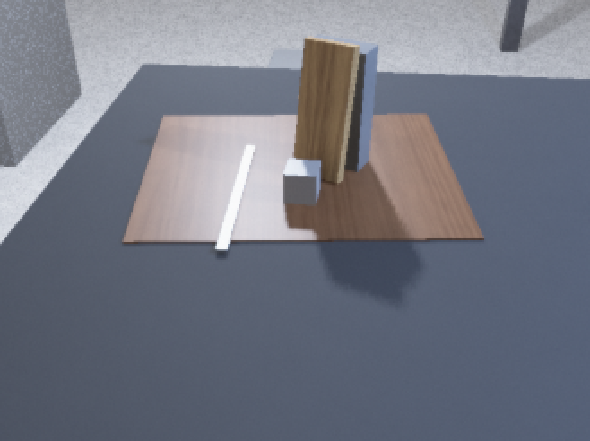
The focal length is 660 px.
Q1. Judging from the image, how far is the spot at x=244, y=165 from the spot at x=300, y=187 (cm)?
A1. about 9.8 centimeters

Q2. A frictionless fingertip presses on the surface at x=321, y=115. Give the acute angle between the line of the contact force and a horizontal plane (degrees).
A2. about 10 degrees

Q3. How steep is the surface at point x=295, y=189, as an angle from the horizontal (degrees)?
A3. about 90 degrees

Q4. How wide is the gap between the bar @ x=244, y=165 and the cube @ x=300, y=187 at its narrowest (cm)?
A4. about 4.4 centimeters

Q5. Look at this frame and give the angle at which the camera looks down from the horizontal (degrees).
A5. about 33 degrees

